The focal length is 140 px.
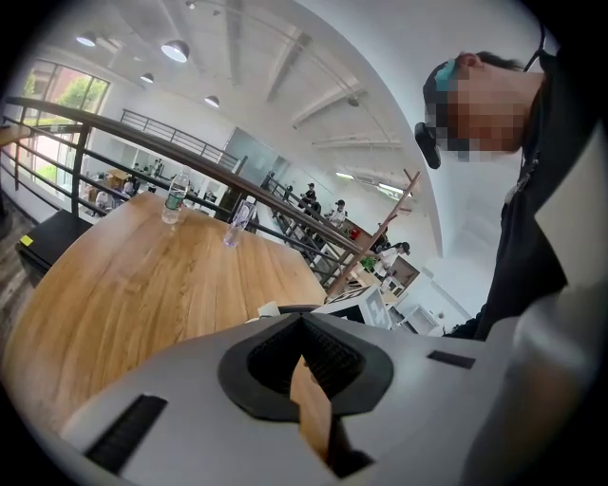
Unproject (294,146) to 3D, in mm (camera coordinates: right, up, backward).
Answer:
(-280, 3977, -5273)

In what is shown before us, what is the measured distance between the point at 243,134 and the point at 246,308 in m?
6.398

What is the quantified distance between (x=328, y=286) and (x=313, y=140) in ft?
19.339

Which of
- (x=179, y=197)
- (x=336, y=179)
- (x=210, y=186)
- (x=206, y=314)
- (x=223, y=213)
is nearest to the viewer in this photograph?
(x=206, y=314)

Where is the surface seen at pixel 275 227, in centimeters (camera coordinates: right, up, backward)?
(-61.7, 36.4, -337.7)

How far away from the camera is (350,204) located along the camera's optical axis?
5200mm

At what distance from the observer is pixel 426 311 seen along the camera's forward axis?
275.3 cm

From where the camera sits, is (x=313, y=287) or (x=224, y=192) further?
(x=224, y=192)

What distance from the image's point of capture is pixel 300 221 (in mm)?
1050

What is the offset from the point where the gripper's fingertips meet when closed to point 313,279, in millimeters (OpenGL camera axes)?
(62, -159, -690)

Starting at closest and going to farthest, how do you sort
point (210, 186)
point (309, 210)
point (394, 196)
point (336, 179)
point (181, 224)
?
point (181, 224) < point (309, 210) < point (394, 196) < point (210, 186) < point (336, 179)

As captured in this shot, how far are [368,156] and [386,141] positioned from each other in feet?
3.871

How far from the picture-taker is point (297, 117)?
4.044m

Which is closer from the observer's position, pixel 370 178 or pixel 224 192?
pixel 224 192

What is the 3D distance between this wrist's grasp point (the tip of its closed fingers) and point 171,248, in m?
0.503

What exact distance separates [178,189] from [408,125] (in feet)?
5.151

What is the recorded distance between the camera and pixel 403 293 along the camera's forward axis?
11.344 ft

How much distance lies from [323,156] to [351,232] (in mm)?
3357

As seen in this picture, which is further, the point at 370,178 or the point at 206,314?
the point at 370,178

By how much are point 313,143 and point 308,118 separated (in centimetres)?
146.3

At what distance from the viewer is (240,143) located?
4.718 m

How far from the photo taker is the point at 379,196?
14.857 feet

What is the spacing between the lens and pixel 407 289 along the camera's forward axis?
11.269 feet

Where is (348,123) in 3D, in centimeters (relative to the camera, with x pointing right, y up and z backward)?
(126.4, 324.2, -314.0)

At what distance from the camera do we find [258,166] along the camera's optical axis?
540.2 cm

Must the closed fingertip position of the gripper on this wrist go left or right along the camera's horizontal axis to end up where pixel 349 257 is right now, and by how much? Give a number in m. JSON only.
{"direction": "right", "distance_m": 0.538}

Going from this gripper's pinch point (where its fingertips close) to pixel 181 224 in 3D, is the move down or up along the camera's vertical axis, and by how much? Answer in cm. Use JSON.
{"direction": "up", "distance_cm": 12.7}
